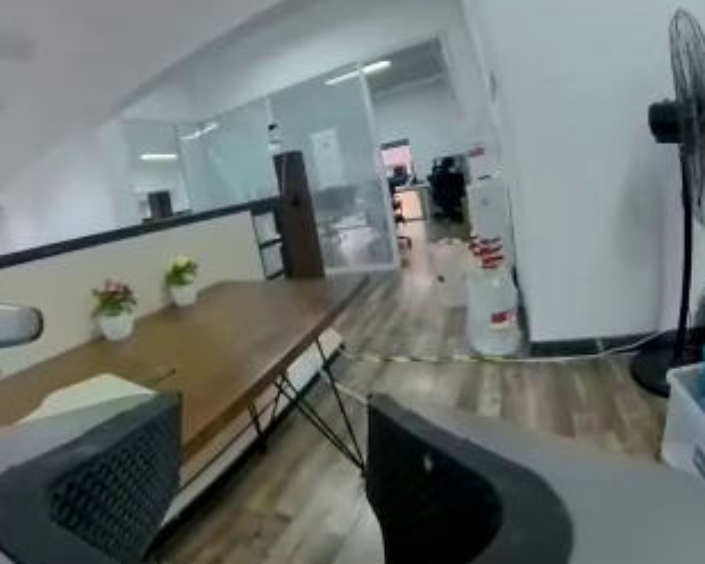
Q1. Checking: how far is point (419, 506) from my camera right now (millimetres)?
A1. From where the picture was taken, point (419, 506) is about 89 millimetres away.

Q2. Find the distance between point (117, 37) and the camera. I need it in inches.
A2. Point (117, 37) appears at a camera distance of 81.3 inches.

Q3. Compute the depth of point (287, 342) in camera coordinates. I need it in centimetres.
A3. The range from the camera to point (287, 342) is 65.8 centimetres.

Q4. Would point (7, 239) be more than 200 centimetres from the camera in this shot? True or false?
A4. true

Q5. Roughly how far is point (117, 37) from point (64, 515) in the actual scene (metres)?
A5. The straight-line distance between point (117, 37) and point (64, 515) is 3.566 metres.

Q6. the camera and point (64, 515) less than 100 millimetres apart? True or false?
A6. true

